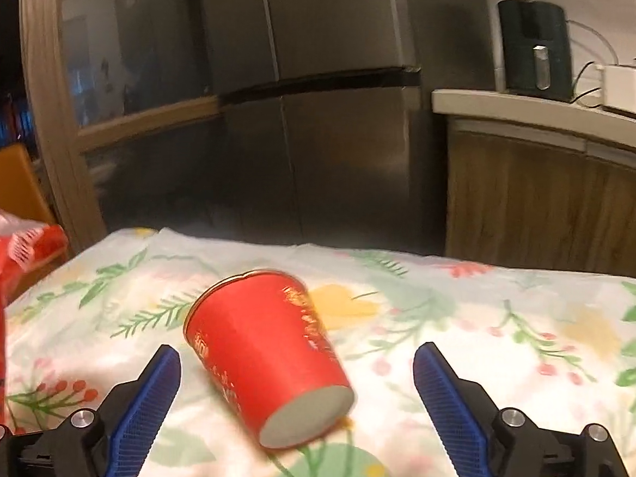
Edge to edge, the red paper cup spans 0.058 m.
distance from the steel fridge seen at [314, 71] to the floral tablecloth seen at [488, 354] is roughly 0.714 m
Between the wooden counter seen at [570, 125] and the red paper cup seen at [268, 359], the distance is 0.670 m.
